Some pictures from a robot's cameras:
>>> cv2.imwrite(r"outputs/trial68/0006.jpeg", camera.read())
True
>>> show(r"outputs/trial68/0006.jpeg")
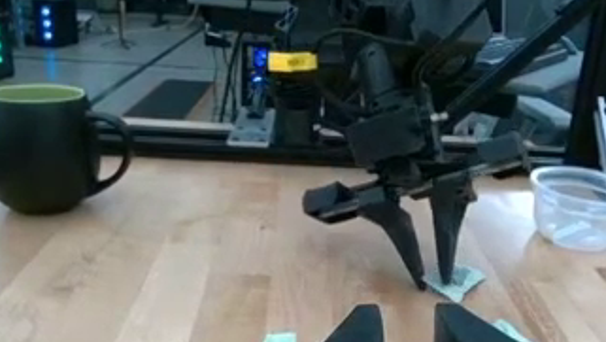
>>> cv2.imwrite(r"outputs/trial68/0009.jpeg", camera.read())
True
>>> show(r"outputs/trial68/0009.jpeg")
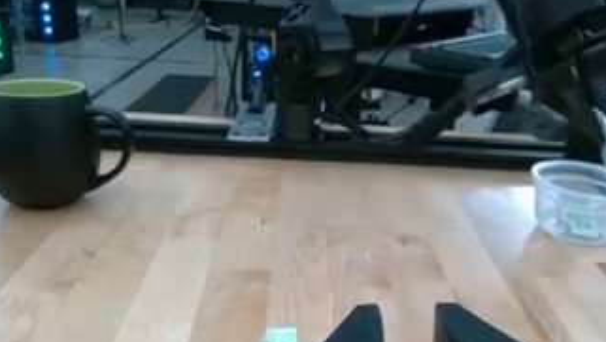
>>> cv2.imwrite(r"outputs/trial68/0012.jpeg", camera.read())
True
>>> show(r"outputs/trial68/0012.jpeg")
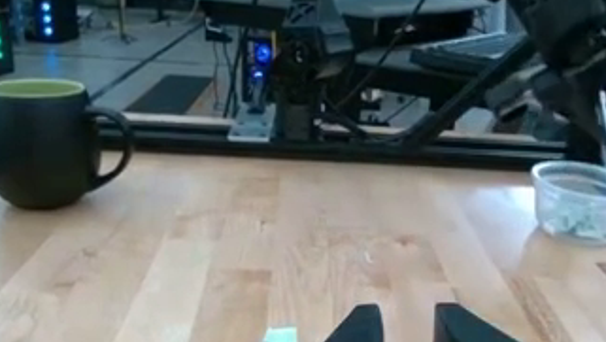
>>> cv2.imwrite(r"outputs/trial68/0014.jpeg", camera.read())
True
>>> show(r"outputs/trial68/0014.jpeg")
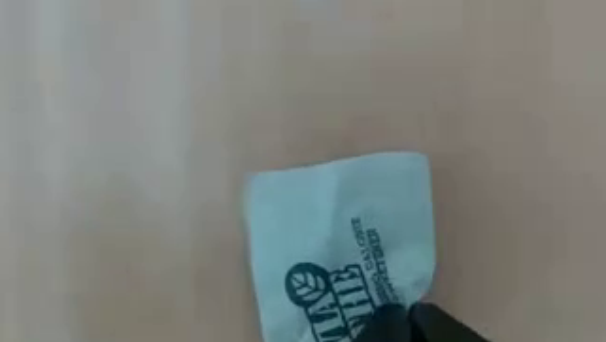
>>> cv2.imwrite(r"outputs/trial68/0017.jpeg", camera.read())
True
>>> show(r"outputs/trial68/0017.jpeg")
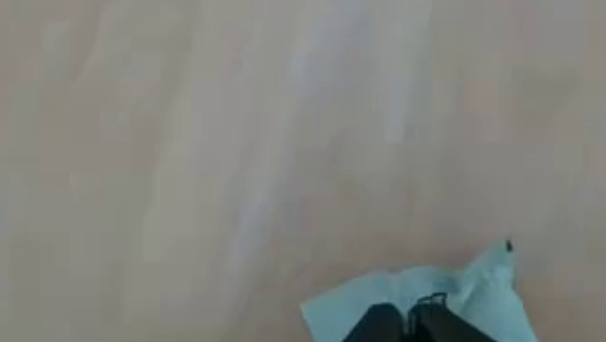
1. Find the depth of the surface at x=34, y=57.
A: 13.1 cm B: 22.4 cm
A: 13.1 cm
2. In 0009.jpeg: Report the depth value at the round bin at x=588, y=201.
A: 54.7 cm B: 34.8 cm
A: 54.7 cm
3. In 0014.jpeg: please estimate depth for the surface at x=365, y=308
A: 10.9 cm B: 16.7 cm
A: 10.9 cm
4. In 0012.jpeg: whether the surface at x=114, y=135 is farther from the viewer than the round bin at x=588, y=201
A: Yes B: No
A: Yes
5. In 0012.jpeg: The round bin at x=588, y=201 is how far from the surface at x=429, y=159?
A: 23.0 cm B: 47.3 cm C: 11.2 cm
A: 23.0 cm
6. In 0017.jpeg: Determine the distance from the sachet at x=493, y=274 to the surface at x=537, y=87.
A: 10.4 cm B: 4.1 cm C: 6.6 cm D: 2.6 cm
B: 4.1 cm
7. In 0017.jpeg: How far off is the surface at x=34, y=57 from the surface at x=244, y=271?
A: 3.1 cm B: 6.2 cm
B: 6.2 cm
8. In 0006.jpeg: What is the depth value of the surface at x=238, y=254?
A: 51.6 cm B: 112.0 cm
A: 51.6 cm
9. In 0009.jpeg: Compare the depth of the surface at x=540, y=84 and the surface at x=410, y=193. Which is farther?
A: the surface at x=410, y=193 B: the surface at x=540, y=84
A: the surface at x=410, y=193
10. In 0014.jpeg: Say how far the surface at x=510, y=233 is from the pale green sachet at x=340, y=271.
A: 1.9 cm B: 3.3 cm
B: 3.3 cm
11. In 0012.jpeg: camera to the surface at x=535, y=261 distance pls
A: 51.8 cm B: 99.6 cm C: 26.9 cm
A: 51.8 cm
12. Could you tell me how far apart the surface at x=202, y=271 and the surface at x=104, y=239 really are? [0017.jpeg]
2.1 cm
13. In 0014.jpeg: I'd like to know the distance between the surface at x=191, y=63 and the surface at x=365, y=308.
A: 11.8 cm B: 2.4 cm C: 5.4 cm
C: 5.4 cm
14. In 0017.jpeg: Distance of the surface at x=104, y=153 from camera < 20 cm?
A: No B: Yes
B: Yes
